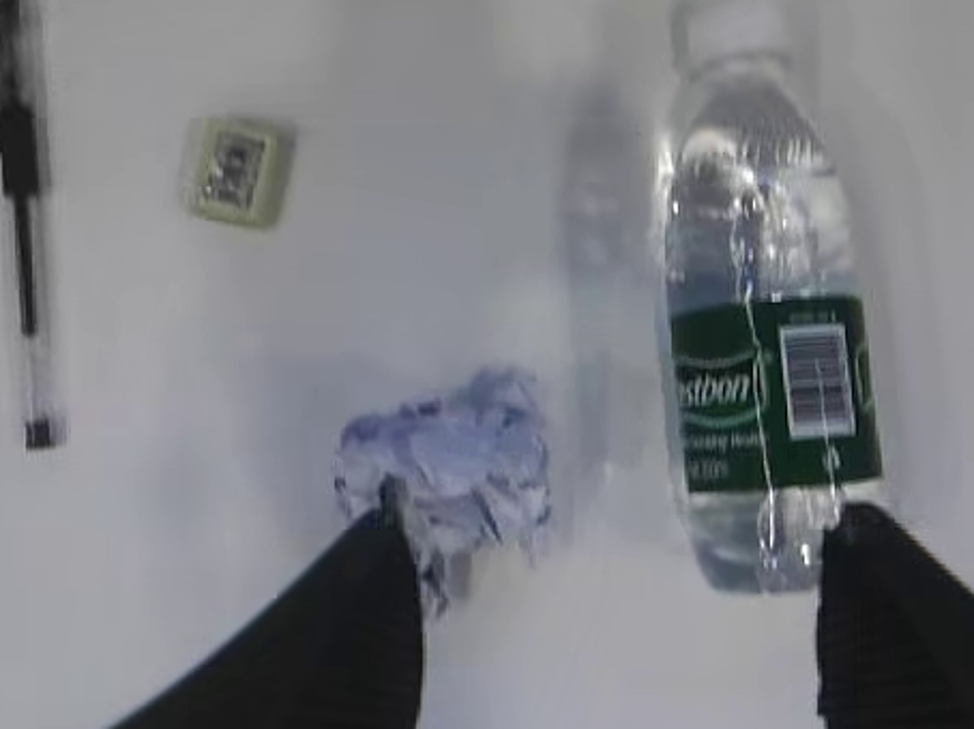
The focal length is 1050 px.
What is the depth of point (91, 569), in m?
0.347
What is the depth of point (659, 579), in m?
0.352
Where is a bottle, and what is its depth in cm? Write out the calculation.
Pixel: (771, 384)
Edges: (666, 301), (854, 279)
Span in the image = sqrt((854 - 666)^2 + (301 - 279)^2) = 189 px
Actual span ≈ 5.7 cm
Distance = focal length * actual span / span in the image = 1050 * 5.7 / 189 = 31.7 cm
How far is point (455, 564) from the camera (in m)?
0.350
